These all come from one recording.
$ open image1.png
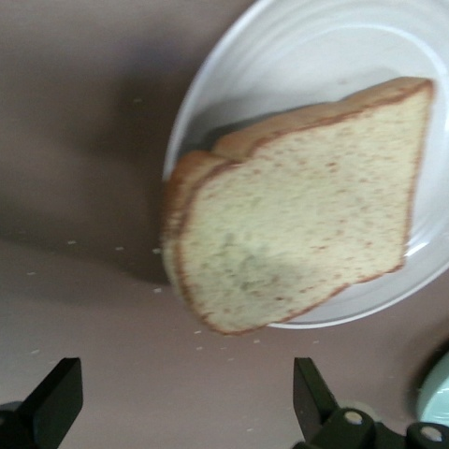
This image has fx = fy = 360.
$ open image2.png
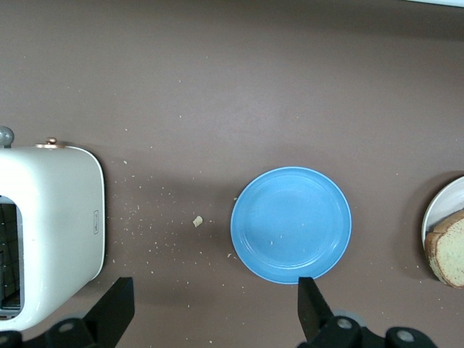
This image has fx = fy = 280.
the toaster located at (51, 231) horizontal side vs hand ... Left.
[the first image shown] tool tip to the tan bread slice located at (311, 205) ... 9.4cm.
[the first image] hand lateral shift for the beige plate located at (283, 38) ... Right: 4.1cm.
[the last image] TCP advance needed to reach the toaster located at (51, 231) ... 16.9cm.
